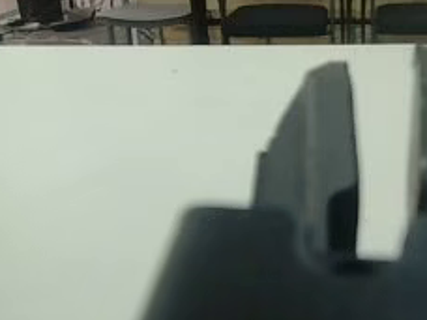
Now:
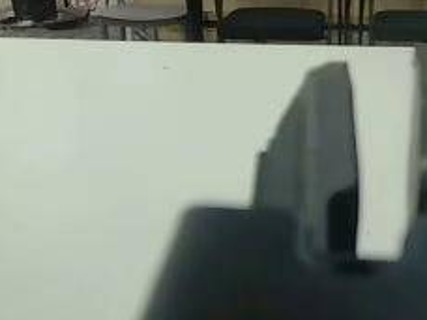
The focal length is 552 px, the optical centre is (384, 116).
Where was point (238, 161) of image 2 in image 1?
[239, 162]
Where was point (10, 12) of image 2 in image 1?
[16, 14]
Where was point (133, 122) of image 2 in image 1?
[148, 124]
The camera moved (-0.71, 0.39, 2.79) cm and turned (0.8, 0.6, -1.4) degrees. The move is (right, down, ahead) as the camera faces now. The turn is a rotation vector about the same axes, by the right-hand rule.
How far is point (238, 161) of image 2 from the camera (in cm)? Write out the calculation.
In image 1: (239, 162)
Lens distortion: small
Without the rotation = (239, 162) rotated by (-0.8, -0.6, 1.4) degrees = (231, 166)
Parallax in x = 231 − 238 = -7 px, too small to triangulate
Depth ≈ 35.8 cm
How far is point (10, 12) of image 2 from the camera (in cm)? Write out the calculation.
In image 1: (16, 14)
Lens distortion: small
Without the rotation = (16, 14) rotated by (-0.8, -0.6, 1.4) degrees = (11, 12)
Parallax in x = 11 − 10 = 1 px, too small to triangulate
Depth ≈ 342.4 cm
